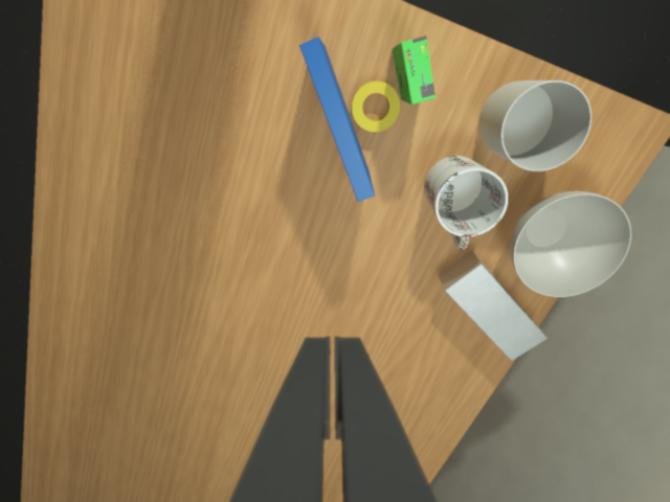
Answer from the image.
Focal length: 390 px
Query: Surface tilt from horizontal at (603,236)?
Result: Roughly 59°
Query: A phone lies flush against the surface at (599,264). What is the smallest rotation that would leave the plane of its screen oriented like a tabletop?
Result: Roughly 71°
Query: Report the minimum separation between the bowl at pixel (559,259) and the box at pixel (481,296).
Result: Roughly 1.1 inches
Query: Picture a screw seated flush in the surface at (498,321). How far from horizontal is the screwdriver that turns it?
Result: Roughly 90°
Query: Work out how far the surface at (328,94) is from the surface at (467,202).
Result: Roughly 10.0 inches
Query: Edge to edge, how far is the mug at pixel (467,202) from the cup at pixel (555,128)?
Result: Roughly 0.8 inches
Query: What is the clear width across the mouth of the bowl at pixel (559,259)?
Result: Roughly 5.3 inches
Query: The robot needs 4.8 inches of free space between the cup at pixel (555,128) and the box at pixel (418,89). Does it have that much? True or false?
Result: False
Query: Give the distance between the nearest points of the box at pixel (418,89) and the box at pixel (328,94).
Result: Roughly 2.5 inches
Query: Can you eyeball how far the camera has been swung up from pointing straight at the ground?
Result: Roughly 24°
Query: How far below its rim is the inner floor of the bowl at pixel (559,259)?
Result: Roughly 2.6 inches
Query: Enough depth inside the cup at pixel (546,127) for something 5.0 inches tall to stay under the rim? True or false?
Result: False
